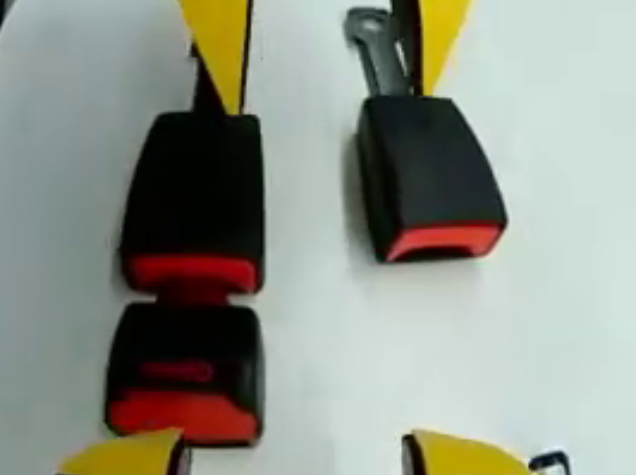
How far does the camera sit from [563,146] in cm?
24.9

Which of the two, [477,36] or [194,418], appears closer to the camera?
[194,418]

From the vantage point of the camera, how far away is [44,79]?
226mm

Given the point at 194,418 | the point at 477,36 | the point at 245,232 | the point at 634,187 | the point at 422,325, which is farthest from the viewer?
the point at 477,36

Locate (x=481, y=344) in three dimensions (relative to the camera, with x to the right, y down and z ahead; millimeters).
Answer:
(66, 44, 195)

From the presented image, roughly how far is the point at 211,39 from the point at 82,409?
0.137m

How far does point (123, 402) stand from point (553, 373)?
16.6cm

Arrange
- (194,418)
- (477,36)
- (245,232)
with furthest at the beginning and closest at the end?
(477,36), (245,232), (194,418)

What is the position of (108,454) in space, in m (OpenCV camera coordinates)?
(-0.041, 0.045, 0.089)

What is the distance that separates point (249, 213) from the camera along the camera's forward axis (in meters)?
0.174

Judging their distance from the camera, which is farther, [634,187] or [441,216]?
[634,187]

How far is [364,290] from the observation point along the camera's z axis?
199mm

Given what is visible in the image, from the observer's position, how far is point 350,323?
0.193 metres

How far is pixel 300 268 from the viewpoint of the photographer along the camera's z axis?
0.200 meters

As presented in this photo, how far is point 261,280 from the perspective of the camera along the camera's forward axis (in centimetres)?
18.1

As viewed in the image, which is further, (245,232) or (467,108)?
(467,108)

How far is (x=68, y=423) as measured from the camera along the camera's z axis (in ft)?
0.524

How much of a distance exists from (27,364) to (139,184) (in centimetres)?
8.3

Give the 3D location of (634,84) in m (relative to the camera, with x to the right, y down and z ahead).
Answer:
(0.220, -0.098, 0.288)

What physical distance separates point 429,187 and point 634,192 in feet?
0.481

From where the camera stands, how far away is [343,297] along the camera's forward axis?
0.197m

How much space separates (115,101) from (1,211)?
7.7 cm

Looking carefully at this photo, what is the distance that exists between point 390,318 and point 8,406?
0.496ft
